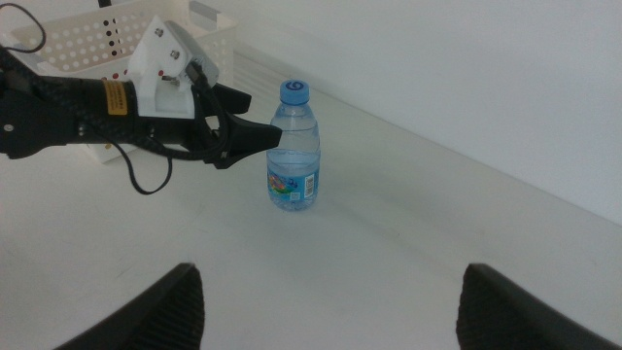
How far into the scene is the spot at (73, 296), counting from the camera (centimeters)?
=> 45.5
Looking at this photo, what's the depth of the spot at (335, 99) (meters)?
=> 0.788
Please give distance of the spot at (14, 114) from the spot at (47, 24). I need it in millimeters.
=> 387
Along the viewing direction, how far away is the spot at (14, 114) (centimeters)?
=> 32.5
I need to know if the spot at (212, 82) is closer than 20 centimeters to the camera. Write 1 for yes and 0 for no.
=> 0
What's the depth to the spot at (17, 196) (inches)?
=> 22.2
